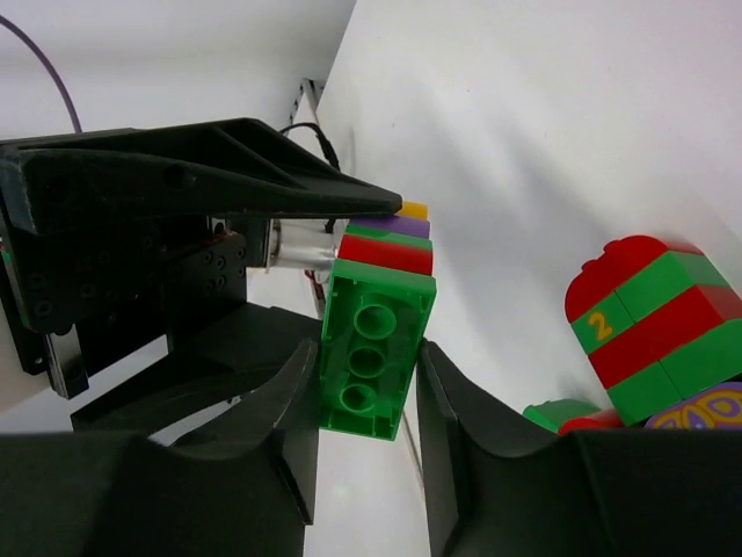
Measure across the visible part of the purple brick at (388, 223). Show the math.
Actual size ≈ 2.7 cm
Edges: (358, 218), (430, 230)
Size in the image = √((430 - 358)² + (230 - 218)²) = 73 px
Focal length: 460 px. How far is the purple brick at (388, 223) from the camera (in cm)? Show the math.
Depth = focal length × actual size / size in the image = 460 × 2.7 / 73 = 17.0 cm
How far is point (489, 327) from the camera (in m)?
0.34
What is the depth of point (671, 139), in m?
0.23
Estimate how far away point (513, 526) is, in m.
0.05
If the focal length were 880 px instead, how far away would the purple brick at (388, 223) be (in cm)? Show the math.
Depth = focal length × actual size / size in the image = 880 × 2.7 / 73 = 32.5 cm
